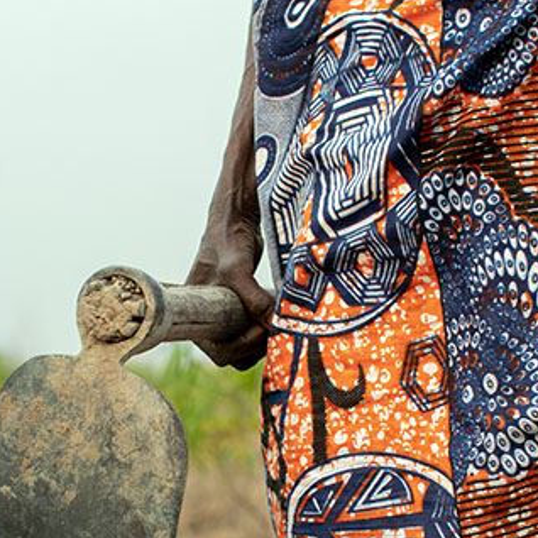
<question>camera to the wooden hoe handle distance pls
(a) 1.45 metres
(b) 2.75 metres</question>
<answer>(a)</answer>
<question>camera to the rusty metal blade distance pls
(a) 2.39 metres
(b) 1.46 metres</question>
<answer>(b)</answer>
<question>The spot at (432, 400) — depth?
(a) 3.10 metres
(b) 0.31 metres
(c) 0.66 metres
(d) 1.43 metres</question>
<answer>(d)</answer>
